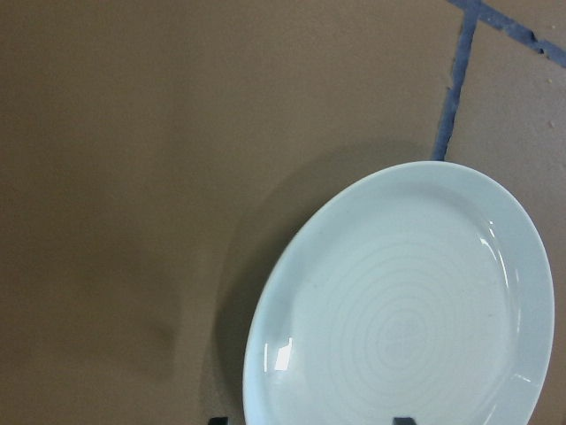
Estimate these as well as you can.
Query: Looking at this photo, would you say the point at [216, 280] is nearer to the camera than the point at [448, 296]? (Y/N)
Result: Y
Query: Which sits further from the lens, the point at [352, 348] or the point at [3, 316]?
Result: The point at [352, 348] is the more distant one.
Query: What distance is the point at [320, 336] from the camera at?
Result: Depth: 19.9 centimetres.
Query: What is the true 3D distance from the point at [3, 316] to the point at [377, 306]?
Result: It's about 16.3 centimetres.
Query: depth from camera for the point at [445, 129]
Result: Roughly 22.3 centimetres from the viewpoint.
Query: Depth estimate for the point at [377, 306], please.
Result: 21.0 centimetres.
